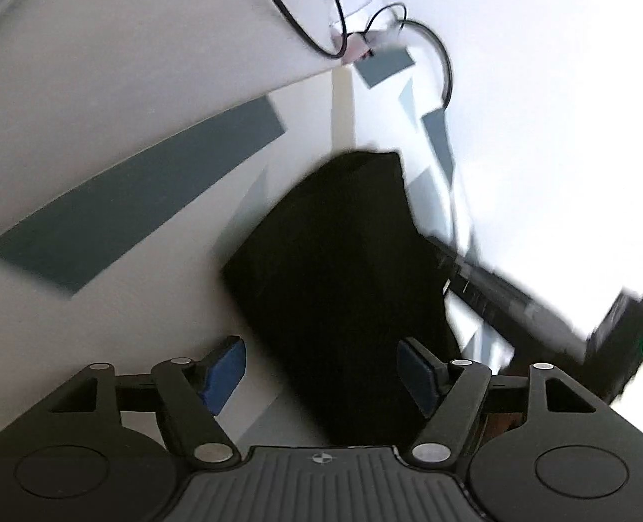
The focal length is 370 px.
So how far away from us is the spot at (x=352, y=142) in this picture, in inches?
That's 9.9 inches.
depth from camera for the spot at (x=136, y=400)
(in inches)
Roughly 3.5 inches from the viewpoint.
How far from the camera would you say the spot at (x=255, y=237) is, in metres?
Roughly 0.156 metres from the viewpoint.
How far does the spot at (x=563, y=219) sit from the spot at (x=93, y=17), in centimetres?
Roughly 58.2 centimetres in a straight line.
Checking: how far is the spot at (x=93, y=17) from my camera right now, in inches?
3.5 inches.
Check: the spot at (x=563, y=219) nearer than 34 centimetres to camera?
No.
